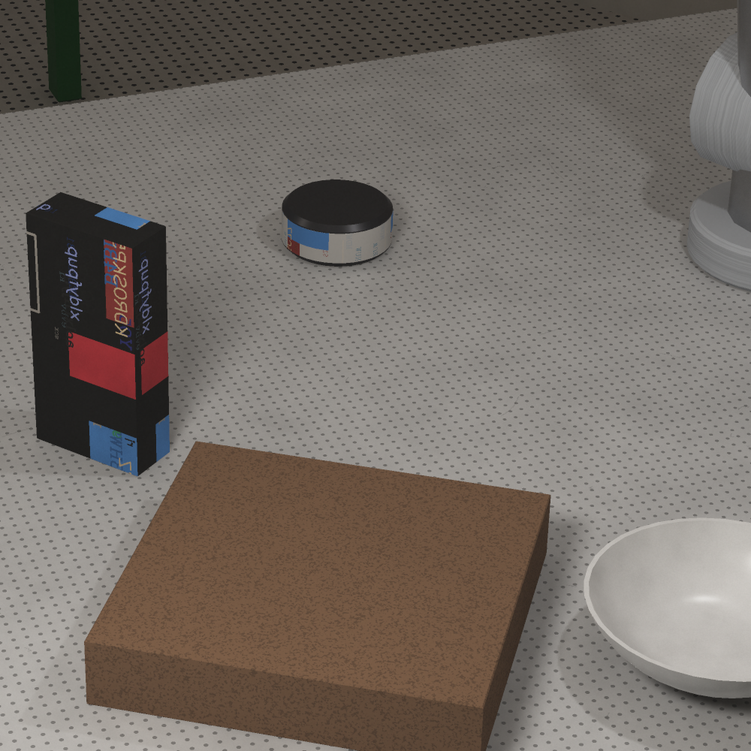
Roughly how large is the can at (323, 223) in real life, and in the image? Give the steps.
True size ~ 8.4 cm
Edge pixels: (282, 223), (392, 223)
Size in the image = 392 - 282 = 110 px
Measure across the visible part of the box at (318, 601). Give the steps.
True size ~ 23.8 cm
Edge pixels: (123, 572), (521, 632)
Size in the image = sqrt((521 - 123)**2 + (632 - 572)**2) = 402 px
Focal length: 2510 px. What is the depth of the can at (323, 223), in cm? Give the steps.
Distance from the camera = focal length * true size / size in the image = 2510 * 8.4 / 110 = 191.7 cm
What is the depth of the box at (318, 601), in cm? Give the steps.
Distance from the camera = focal length * true size / size in the image = 2510 * 23.8 / 402 = 148.6 cm
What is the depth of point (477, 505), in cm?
154.5
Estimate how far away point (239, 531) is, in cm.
151.4
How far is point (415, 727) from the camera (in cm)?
139.3
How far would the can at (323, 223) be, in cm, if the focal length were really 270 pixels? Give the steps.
Distance from the camera = focal length * true size / size in the image = 270 * 8.4 / 110 = 20.6 cm
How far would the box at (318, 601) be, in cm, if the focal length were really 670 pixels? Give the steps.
Distance from the camera = focal length * true size / size in the image = 670 * 23.8 / 402 = 39.7 cm
